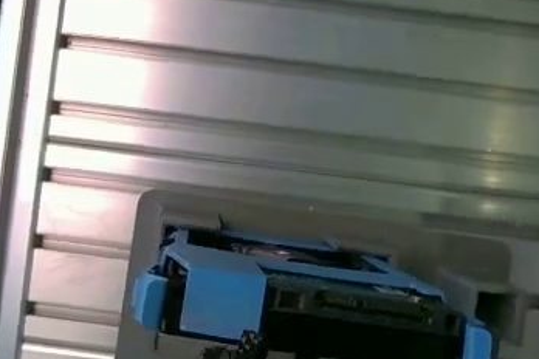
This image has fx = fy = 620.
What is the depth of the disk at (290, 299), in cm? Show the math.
Physical size ~ 11.4 cm
Opposite edges: (141, 274), (492, 334)
Size in the image = sqrt((492 - 141)**2 + (334 - 274)**2) = 356 px
Distance = focal length * physical size / size in the image = 620 * 11.4 / 356 = 19.9 cm
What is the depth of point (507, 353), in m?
0.35
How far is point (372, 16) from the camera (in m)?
0.36
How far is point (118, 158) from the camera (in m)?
0.36
